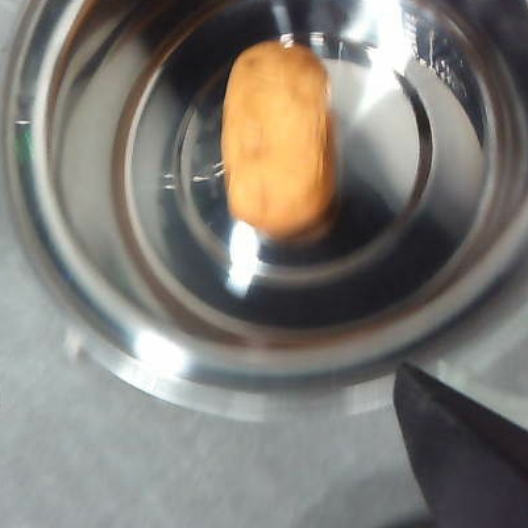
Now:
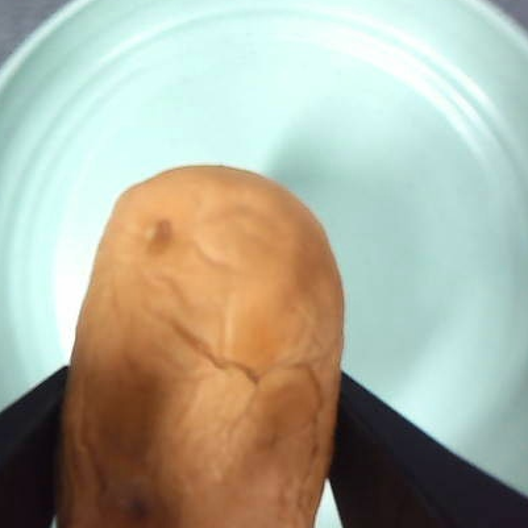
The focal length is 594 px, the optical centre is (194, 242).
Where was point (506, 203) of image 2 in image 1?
out of view
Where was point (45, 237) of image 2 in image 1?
out of view
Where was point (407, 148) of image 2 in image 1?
out of view
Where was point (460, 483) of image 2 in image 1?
on the gripper
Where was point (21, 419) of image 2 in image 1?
on the gripper
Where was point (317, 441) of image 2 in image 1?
moved
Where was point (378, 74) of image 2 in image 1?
out of view
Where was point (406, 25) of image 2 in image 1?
out of view
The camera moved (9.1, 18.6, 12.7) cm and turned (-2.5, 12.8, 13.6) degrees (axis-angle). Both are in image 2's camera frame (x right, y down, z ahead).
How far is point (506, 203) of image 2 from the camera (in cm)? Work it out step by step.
Match in image 1: out of view, so can't triangulate
Depth by eye: about 18.1 cm
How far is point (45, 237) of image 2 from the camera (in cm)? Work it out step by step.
Match in image 1: out of view, so can't triangulate
Depth by eye: about 19.5 cm
